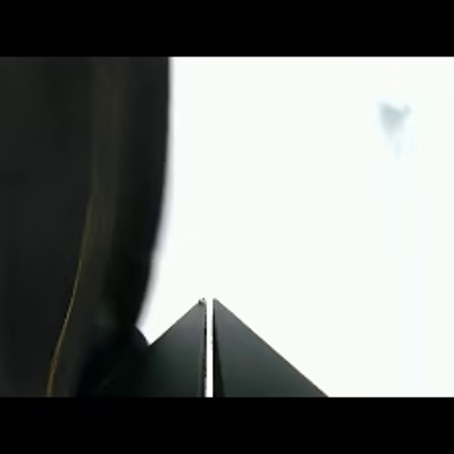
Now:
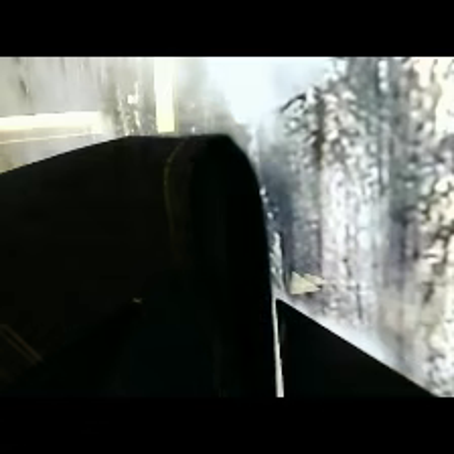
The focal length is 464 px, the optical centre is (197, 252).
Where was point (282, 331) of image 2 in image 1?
on the gripper
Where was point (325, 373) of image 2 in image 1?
on the gripper
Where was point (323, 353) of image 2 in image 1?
on the gripper
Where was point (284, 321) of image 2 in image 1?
on the gripper
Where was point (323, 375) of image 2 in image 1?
on the gripper
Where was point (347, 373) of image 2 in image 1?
on the gripper
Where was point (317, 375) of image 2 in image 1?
on the gripper
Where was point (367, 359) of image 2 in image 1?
on the gripper
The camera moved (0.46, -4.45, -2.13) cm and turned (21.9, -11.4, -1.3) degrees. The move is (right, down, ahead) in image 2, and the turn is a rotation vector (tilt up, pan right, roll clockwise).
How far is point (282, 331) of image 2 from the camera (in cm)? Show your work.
Match in image 1: it moves with the camera, so can't triangulate
Depth ≈ 15.1 cm
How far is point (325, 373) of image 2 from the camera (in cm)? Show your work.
Match in image 1: it moves with the camera, so can't triangulate
Depth ≈ 11.8 cm
